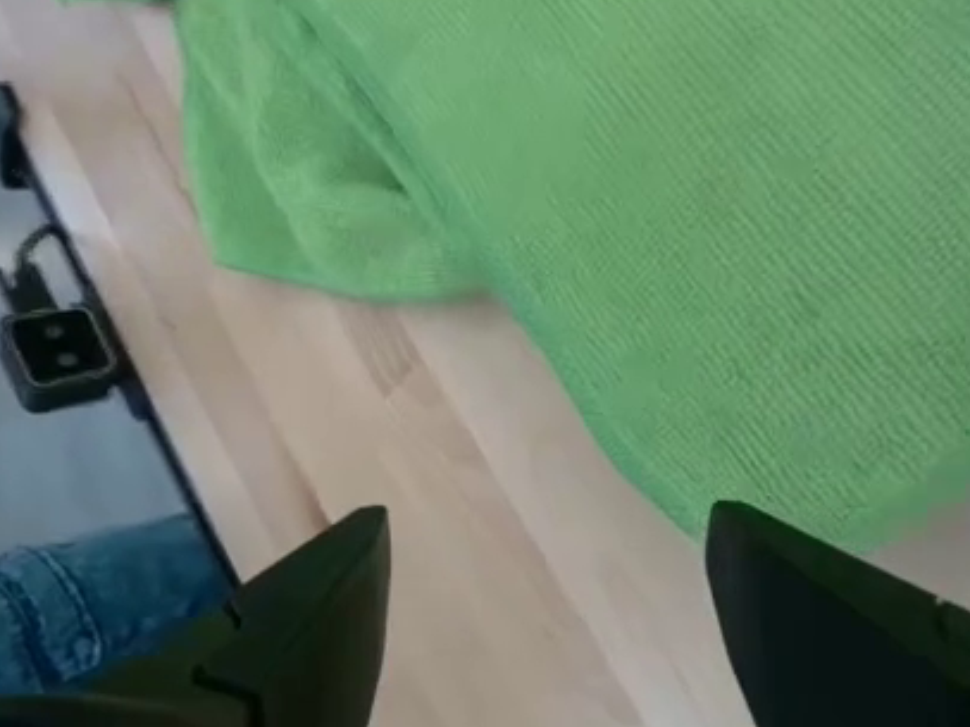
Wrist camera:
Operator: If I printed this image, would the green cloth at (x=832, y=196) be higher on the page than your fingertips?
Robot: yes
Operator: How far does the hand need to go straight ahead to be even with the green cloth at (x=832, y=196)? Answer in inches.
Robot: 2.6 inches
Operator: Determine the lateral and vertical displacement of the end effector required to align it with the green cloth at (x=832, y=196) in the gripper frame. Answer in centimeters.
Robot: 6.3 centimeters to the right / 4.0 centimeters up
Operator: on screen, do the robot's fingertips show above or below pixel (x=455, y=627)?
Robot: above
